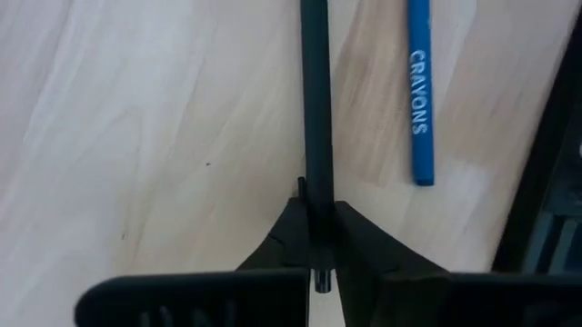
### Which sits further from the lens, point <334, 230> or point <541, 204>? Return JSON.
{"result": "point <541, 204>"}

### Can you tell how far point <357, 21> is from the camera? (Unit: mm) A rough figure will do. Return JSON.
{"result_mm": 108}

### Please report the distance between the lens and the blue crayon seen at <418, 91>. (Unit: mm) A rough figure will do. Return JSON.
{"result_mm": 107}

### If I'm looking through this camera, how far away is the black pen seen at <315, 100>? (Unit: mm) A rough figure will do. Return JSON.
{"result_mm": 101}

